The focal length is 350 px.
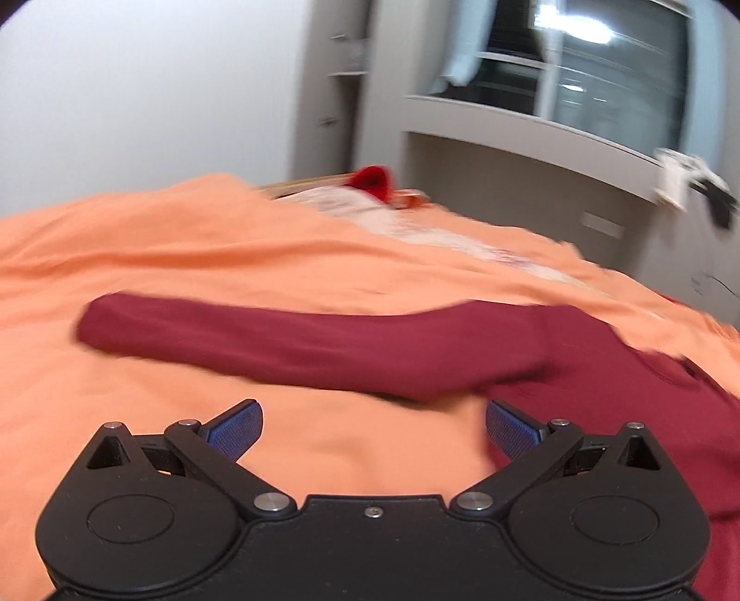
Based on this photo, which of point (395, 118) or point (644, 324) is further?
point (395, 118)

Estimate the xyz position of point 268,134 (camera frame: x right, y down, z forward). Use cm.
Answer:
(-57.2, -97.0, 156.9)

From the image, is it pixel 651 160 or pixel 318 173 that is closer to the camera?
pixel 651 160

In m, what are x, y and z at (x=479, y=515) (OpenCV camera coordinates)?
(0.020, 0.038, 0.058)

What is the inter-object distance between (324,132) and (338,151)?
191mm

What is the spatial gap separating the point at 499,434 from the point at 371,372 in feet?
0.489

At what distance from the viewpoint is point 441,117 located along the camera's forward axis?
4.990 ft

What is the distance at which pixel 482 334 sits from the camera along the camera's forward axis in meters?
0.337

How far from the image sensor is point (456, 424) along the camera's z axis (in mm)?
260

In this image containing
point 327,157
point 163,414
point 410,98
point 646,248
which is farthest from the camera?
point 327,157

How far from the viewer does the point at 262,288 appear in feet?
1.241

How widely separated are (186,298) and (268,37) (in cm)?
170.1

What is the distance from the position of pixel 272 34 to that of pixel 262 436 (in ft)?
6.163

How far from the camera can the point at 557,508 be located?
0.055 meters

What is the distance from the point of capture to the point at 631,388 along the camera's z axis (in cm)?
28.7

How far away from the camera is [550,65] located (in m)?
1.582

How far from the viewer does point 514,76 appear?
5.873ft

